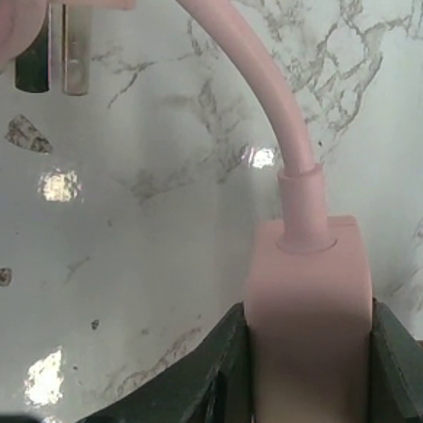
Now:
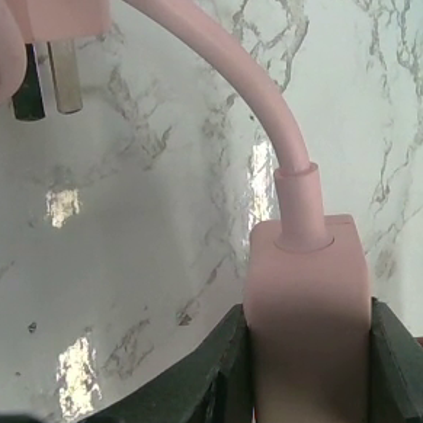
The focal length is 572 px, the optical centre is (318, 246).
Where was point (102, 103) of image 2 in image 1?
[190, 114]
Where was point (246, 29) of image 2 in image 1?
[327, 59]
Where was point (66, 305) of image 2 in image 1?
[128, 306]
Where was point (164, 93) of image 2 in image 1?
[247, 111]
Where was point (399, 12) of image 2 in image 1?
out of view
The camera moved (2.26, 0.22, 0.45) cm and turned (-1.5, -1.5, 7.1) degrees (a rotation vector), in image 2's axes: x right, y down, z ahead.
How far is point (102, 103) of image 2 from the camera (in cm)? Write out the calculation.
Match in image 1: (190, 114)
Lens distortion: small
Without the rotation = (190, 114) rotated by (1.5, 1.5, -7.1) degrees = (189, 115)
Shift in x = 189 − 102 = 87 px
Pixels from centre = 189 − 318 = -129 px
Depth = (focal length × move right − pixels from centre × move ahead) ÷ shift = (572 × 2.26 − (-129) × 0.45) ÷ 87 = (1292.72 − (-58.05)) ÷ 87 = 1350.77 ÷ 87 = 15.5 cm
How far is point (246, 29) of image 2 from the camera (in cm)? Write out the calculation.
Match in image 1: (327, 59)
Lens distortion: small
Without the rotation = (327, 59) rotated by (1.5, 1.5, -7.1) degrees = (318, 42)
Shift in x = 318 − 246 = 72 px
Pixels from centre = 318 − 318 = 0 px
Depth = (focal length × move right − pixels from centre × move ahead) ÷ shift = (572 × 2.26 − 0 × 0.45) ÷ 72 = (1292.72 − 0) ÷ 72 = 1292.72 ÷ 72 = 18.0 cm
